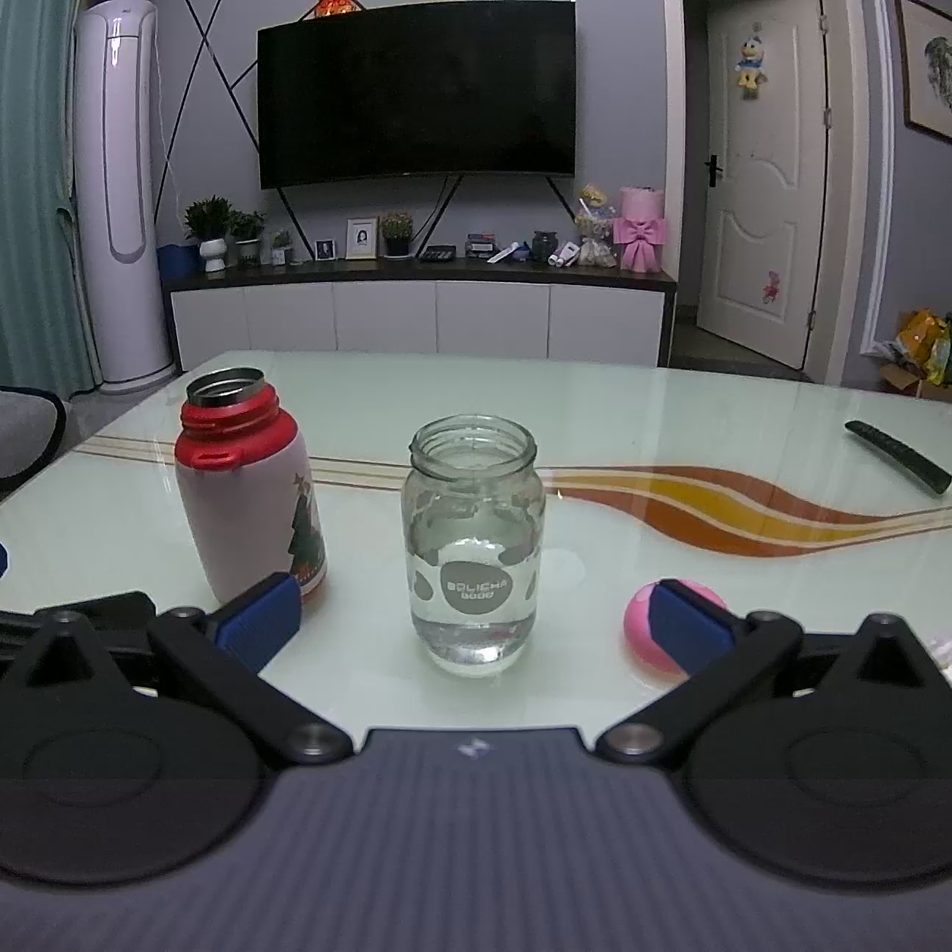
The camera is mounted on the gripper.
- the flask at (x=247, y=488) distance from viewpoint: 253mm
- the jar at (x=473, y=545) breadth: 63mm
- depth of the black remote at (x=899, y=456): 443mm
